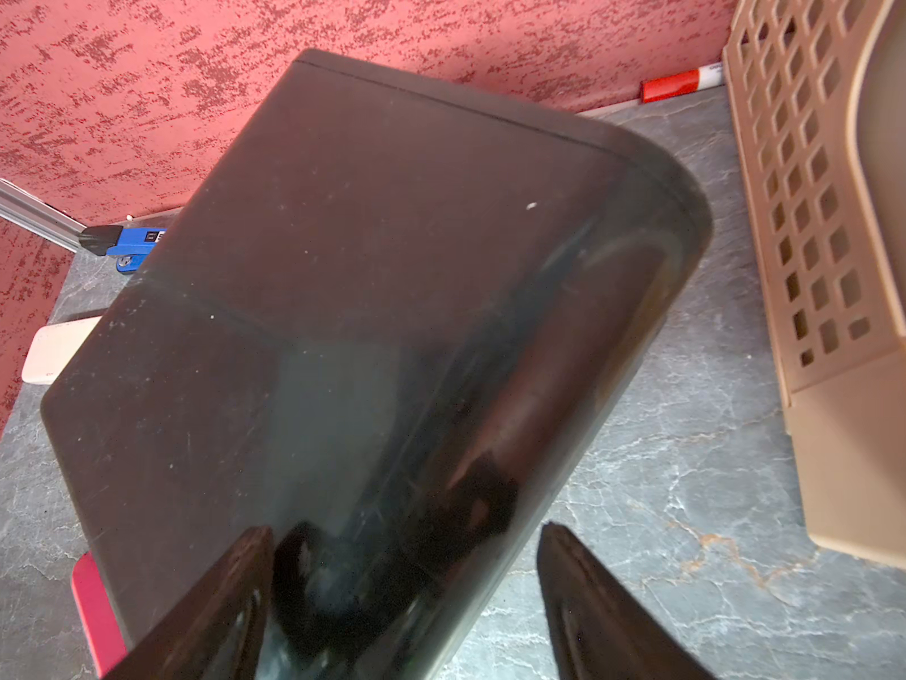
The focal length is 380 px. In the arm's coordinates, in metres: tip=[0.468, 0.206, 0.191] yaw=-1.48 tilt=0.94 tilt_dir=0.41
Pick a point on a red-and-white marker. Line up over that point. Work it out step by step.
Red-and-white marker: at (700, 79)
Spot straight below the gripper: (403, 550)
Gap right in the picture ≈ 0.174 m
Gap up in the picture ≈ 0.296 m
Picture right, in the arm's axes = (cos(yaw), sin(yaw)) = (cos(-1.48), sin(-1.48)) = (0.091, -0.996)
Picture up, in the arm's axes = (-sin(yaw), cos(yaw)) = (0.996, 0.091)
Move = gap right · picture right + gap up · picture up = 0.174 · (0.091, -0.996) + 0.296 · (0.996, 0.091) = (0.311, -0.146) m
Goal = tip + move = (0.468, 0.206) + (0.311, -0.146) = (0.779, 0.060) m
Distance to move = √(0.311² + (-0.146)²) = 0.344 m
Lined up before the move (within 0.02 m)? 0.344 ≥ 0.02, so no
